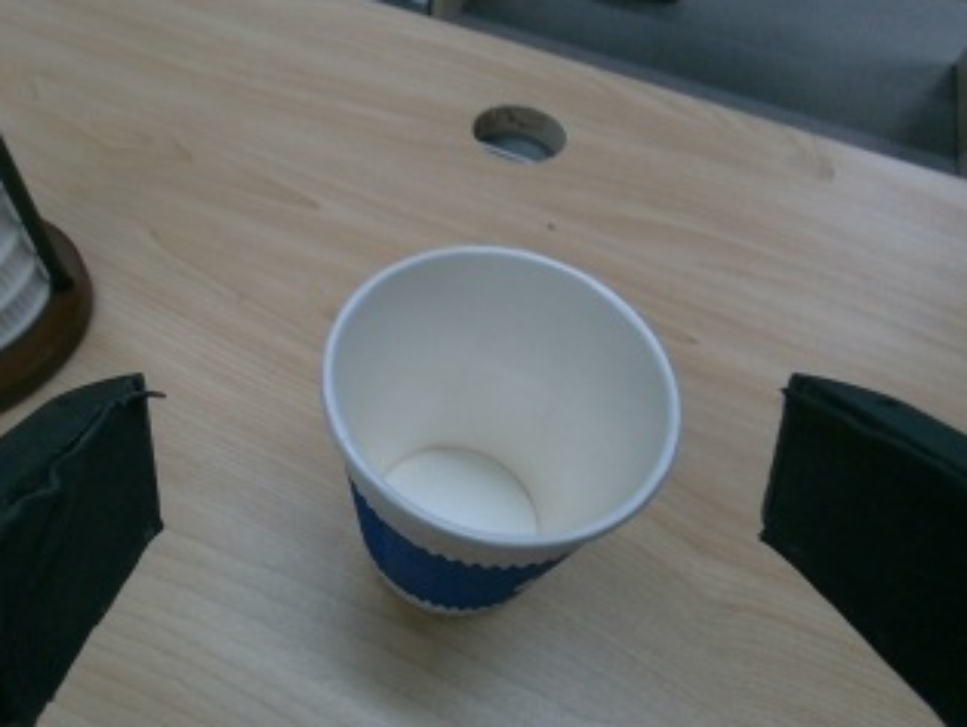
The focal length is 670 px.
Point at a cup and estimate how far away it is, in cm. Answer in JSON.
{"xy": [503, 405], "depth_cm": 21.1}
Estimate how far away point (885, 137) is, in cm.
142.6
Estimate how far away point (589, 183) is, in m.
0.335
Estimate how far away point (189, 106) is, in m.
0.353
